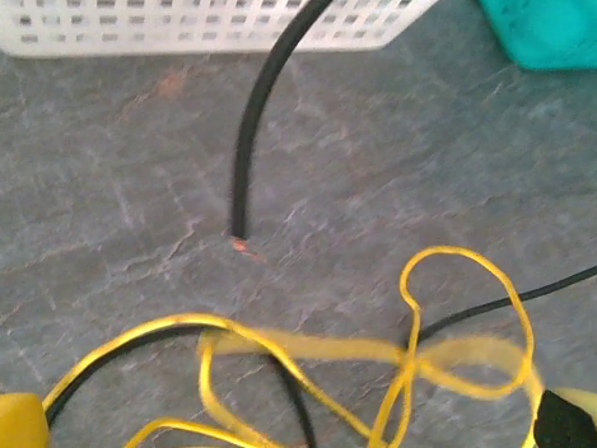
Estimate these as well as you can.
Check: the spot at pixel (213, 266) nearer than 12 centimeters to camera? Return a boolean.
False
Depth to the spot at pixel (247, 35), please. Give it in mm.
Approx. 225 millimeters.
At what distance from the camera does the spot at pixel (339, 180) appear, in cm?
Approx. 23.2 centimeters.
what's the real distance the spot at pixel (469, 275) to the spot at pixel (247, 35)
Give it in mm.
Approx. 147 millimeters.
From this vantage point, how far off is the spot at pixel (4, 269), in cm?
Approx. 18.0 centimeters.
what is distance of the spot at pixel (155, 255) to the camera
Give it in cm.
Approx. 19.6 centimeters.
